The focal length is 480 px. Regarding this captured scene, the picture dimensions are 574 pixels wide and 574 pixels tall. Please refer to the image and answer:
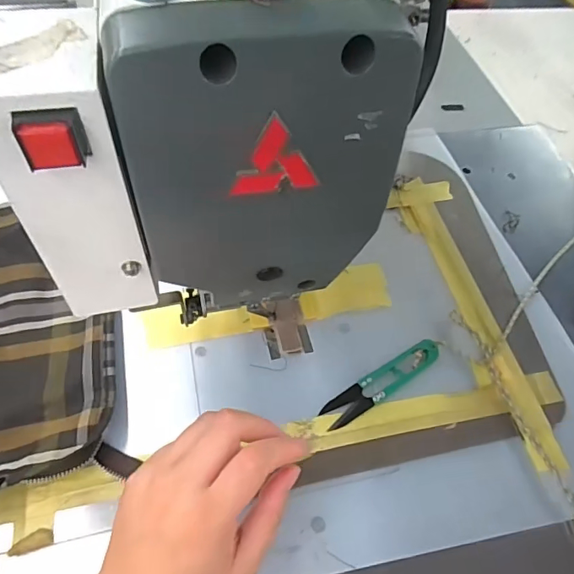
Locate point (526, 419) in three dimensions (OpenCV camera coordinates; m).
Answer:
(0.173, 0.096, 0.347)

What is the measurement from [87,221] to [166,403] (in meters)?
0.185

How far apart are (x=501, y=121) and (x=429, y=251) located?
23.3 centimetres

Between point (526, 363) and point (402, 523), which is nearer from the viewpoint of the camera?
point (402, 523)

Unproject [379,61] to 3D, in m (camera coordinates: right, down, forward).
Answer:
(0.033, -0.080, 0.169)

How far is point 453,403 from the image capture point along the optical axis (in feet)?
1.168

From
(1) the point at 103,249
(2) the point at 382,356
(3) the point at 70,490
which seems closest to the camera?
(1) the point at 103,249

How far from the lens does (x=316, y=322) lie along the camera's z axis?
388 millimetres

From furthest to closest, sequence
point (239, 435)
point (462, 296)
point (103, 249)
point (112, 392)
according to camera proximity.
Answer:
point (462, 296) → point (112, 392) → point (239, 435) → point (103, 249)

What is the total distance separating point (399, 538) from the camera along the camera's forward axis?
0.306 meters

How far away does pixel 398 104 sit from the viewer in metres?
0.183

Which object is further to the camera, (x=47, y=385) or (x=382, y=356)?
(x=382, y=356)

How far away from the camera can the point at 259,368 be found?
0.367 meters

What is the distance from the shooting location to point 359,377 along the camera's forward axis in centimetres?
36.2

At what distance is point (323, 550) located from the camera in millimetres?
300

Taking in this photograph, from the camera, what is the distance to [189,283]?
24.0cm

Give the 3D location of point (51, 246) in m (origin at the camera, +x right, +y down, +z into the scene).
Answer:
(-0.101, -0.017, 0.205)

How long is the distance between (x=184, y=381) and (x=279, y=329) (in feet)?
0.273

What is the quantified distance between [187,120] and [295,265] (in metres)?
0.101

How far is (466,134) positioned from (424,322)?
265 millimetres

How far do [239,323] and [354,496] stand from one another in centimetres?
15.2

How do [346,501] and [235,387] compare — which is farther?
[235,387]

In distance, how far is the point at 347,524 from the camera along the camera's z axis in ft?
1.019
